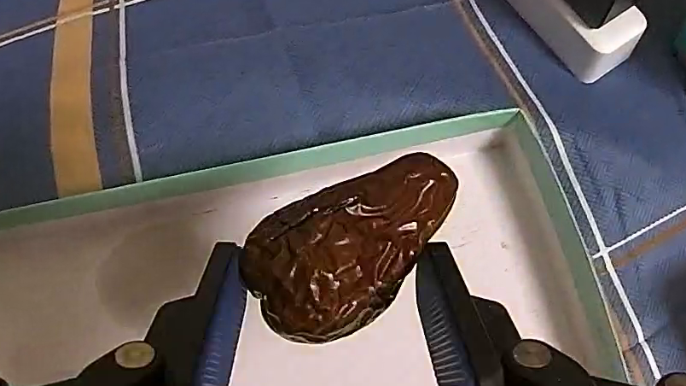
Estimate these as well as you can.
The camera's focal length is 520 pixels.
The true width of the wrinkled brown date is 30 millimetres.
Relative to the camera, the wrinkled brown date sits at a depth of 108 millimetres.
